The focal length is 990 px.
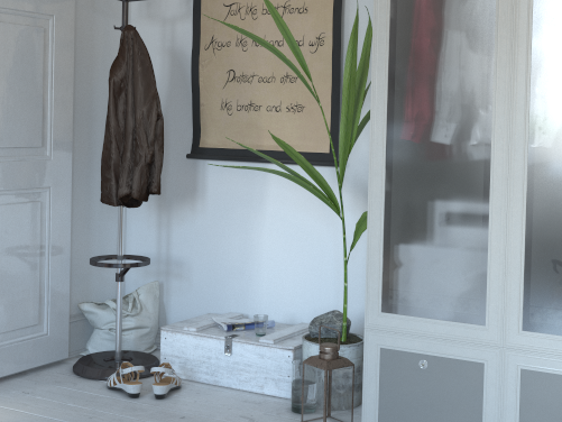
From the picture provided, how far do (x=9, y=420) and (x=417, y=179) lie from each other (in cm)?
328

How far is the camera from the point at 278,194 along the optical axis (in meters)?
4.35

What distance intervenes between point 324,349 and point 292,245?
866 millimetres

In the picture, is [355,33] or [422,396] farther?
[355,33]

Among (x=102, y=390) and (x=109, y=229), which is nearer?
(x=102, y=390)

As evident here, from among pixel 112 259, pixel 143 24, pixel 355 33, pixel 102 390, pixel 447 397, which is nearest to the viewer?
pixel 447 397

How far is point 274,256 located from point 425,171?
2051 millimetres

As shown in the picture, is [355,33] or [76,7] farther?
[76,7]

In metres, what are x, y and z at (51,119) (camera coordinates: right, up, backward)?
(-0.96, 0.38, -4.18)

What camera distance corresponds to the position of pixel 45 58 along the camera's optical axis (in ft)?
13.5

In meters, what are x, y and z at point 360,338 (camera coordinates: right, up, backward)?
(0.31, -0.49, -3.89)

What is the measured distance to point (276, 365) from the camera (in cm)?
392

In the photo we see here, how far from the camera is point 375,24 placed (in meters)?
3.24

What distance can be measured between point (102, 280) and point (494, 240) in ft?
7.17

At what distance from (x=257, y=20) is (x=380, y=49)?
118cm

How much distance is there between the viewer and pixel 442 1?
612 cm

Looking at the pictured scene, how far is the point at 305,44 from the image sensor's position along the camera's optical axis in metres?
4.19

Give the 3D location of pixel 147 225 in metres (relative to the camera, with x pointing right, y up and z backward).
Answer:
(-0.63, -0.06, -4.73)

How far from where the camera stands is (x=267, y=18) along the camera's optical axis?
427cm

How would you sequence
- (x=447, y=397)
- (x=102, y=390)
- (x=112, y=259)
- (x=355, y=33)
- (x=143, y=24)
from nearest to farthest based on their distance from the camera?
(x=447, y=397) → (x=355, y=33) → (x=102, y=390) → (x=112, y=259) → (x=143, y=24)

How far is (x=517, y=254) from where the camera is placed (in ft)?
10.0

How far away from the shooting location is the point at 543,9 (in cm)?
559

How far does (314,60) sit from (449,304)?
224 cm
